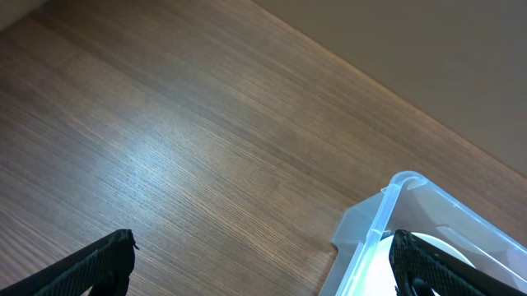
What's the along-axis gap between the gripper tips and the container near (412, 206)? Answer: Approx. 193 millimeters
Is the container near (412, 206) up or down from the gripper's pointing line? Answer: Down
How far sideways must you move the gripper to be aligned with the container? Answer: Right: 183 millimeters
